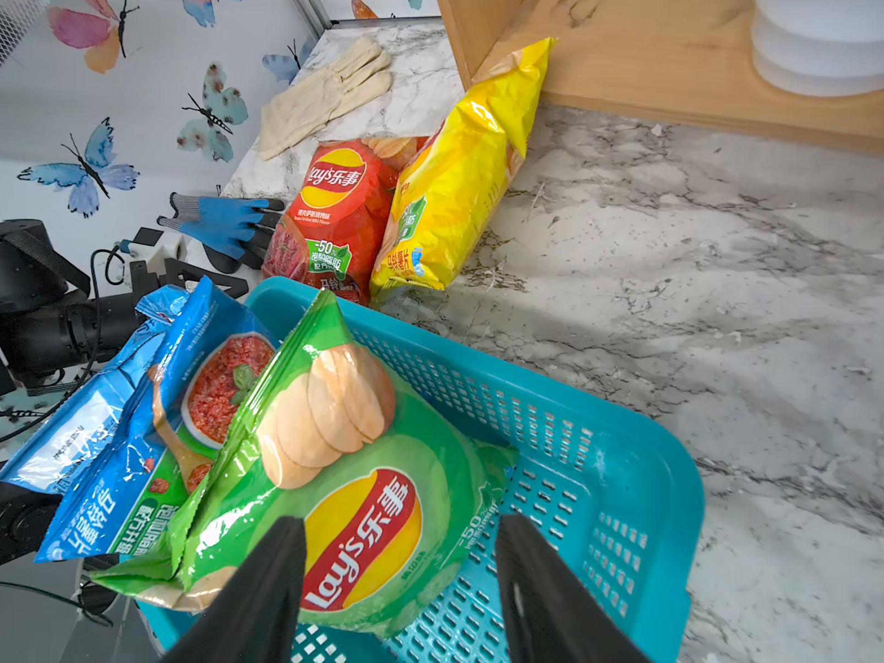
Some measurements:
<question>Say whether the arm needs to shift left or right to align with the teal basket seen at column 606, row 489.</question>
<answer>right</answer>
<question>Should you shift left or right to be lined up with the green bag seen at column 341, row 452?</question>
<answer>left</answer>
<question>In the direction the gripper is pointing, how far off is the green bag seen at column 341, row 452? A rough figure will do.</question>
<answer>approx. 7 cm</answer>
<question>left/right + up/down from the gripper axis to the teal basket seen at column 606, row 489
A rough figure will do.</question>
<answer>right by 14 cm and down by 11 cm</answer>
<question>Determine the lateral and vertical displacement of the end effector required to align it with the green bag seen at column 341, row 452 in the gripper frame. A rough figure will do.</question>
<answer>left by 2 cm and down by 4 cm</answer>
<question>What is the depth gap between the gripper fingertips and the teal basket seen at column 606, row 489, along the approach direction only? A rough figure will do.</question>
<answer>approx. 12 cm</answer>
